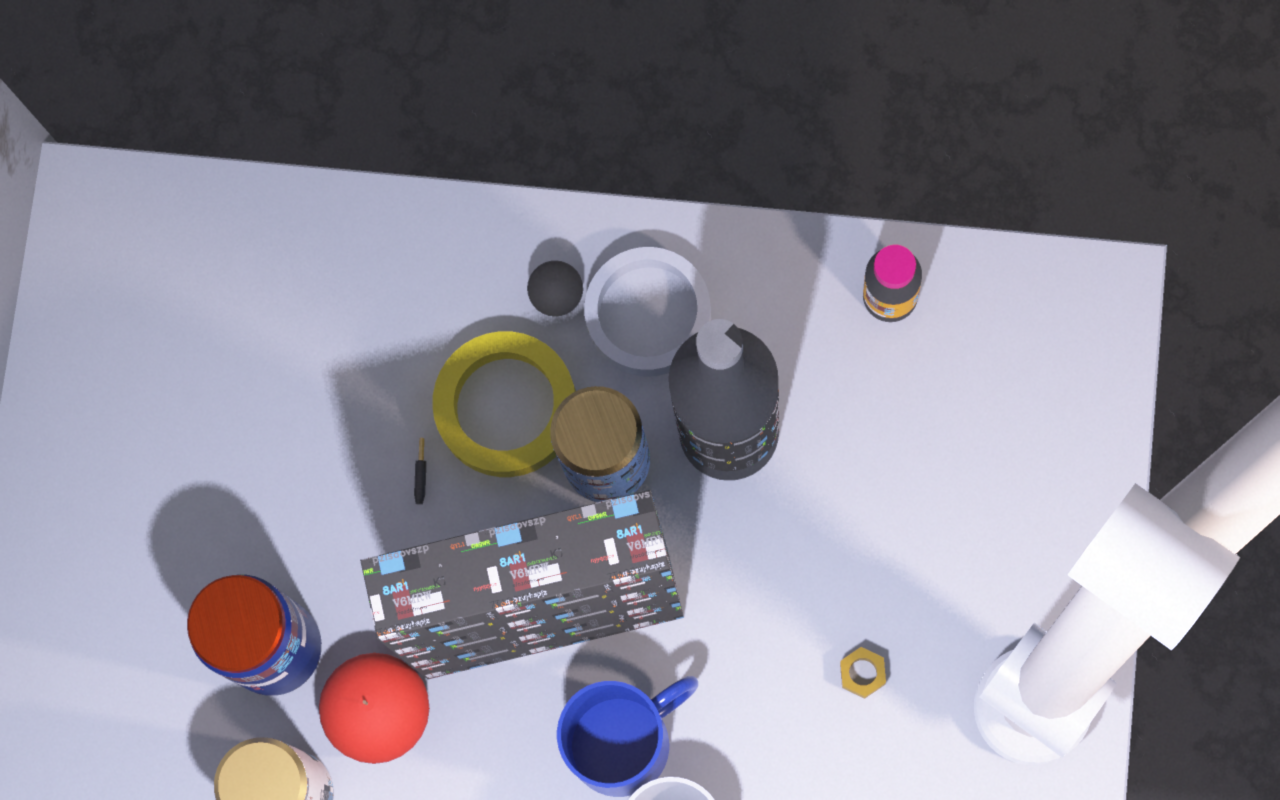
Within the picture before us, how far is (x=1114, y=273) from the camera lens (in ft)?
6.725

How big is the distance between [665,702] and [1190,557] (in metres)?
0.545

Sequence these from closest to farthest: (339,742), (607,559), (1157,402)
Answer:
(607,559) < (339,742) < (1157,402)

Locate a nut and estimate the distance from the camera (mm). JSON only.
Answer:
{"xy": [874, 661], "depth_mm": 1982}

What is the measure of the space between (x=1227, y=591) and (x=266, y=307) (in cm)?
109.4

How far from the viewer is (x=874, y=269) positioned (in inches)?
77.63

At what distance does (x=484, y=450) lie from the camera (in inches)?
79.65

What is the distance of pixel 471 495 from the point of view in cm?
204.1

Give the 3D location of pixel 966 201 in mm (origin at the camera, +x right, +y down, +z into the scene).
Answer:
(337, -205, 2780)

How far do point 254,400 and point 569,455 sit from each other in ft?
0.947

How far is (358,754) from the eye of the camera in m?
1.950

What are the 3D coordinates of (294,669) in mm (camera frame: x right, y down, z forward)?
(-251, 196, 1952)

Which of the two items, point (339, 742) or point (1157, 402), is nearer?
point (339, 742)

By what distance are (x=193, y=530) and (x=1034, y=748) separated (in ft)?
2.136

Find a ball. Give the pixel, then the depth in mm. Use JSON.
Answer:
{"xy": [555, 288], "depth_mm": 2027}

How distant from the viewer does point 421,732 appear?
6.445 feet

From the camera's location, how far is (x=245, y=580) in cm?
188.2

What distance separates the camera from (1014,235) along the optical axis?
2.060 meters

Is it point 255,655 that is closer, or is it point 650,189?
point 255,655
